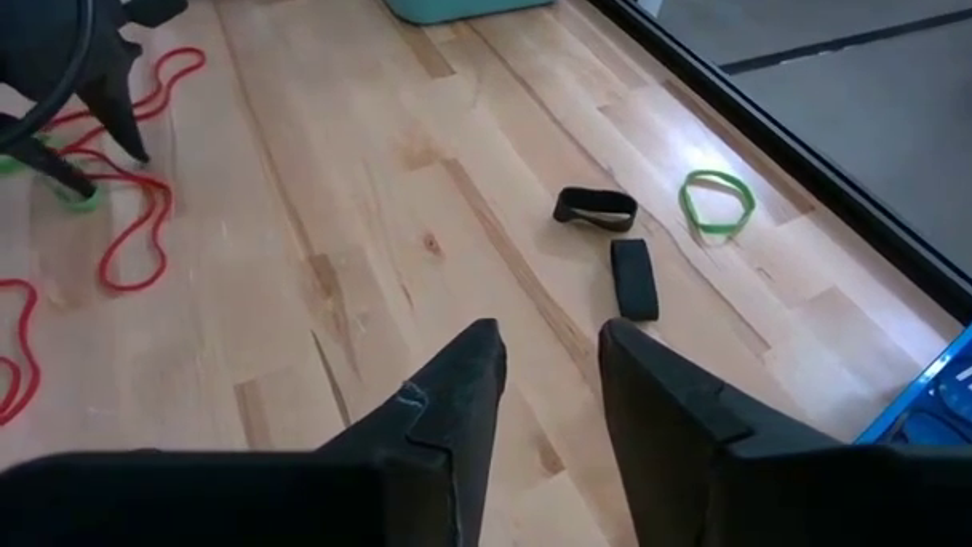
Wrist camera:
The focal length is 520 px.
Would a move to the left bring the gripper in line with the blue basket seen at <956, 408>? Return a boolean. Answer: false
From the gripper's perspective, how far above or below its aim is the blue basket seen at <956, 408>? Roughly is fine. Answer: 12 centimetres down
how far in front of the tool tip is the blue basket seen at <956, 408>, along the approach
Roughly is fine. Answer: roughly 14 centimetres
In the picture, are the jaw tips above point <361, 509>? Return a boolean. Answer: true
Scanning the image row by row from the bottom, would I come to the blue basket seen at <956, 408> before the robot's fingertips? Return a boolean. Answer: true
